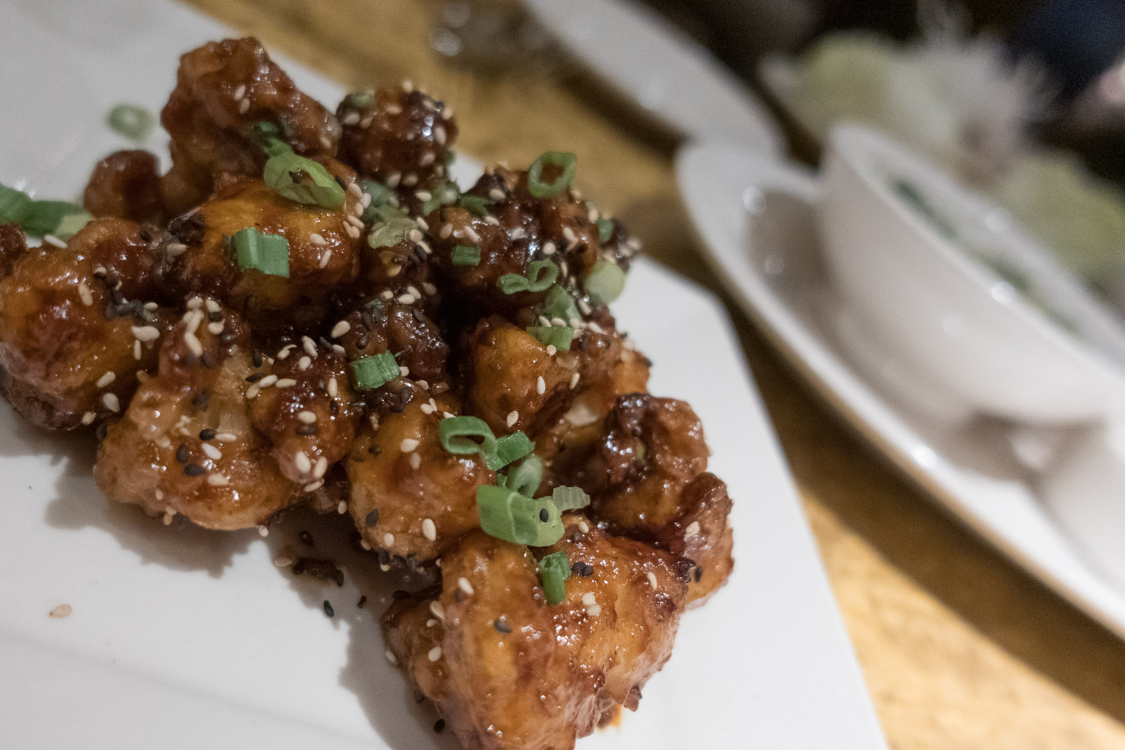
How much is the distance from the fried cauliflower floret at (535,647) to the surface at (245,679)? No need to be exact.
approx 46mm
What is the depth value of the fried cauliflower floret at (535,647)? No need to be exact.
About 137mm.
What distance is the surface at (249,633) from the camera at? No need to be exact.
147mm or so.
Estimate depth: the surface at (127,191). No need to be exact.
172mm from the camera.
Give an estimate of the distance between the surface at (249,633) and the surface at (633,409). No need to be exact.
Straight line: 80mm.
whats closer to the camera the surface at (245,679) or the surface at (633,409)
The surface at (245,679) is closer.
